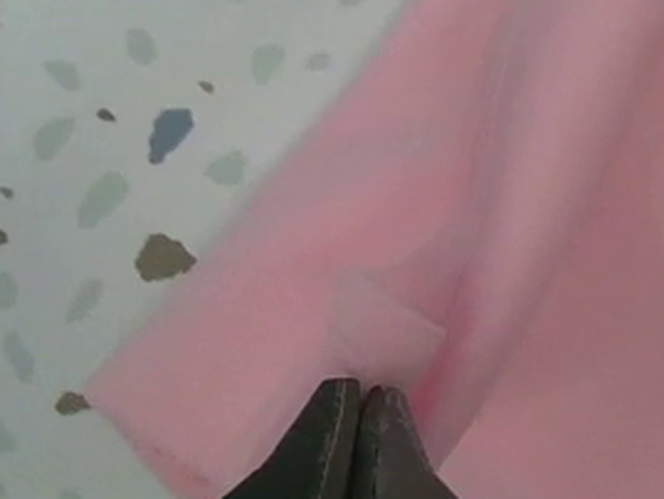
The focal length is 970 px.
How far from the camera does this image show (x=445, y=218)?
0.246m

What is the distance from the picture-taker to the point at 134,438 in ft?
0.987

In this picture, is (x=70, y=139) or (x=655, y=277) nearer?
(x=655, y=277)

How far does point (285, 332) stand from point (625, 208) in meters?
0.096

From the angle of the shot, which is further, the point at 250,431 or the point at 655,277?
the point at 250,431

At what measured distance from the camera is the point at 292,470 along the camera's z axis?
0.105 meters

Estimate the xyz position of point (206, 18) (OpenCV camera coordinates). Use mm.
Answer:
(-38, -70, 297)

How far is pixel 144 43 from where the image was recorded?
0.993ft

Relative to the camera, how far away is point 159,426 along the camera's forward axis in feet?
0.955

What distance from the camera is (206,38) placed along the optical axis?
0.975 ft

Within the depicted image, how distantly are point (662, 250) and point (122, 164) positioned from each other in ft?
0.542

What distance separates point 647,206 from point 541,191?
0.037 m

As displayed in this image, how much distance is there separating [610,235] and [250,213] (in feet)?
0.335

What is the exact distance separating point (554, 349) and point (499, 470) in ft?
0.119

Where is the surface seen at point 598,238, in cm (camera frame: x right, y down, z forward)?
(7.0, -0.3, 24.8)

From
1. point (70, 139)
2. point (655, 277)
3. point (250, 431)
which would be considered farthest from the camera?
point (70, 139)

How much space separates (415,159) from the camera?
0.257 meters

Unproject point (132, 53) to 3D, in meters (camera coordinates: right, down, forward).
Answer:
(-0.061, -0.061, 0.304)

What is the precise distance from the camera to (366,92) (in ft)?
0.896

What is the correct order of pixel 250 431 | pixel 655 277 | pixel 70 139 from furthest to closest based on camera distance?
pixel 70 139, pixel 250 431, pixel 655 277

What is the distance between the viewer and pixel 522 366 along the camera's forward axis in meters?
0.260
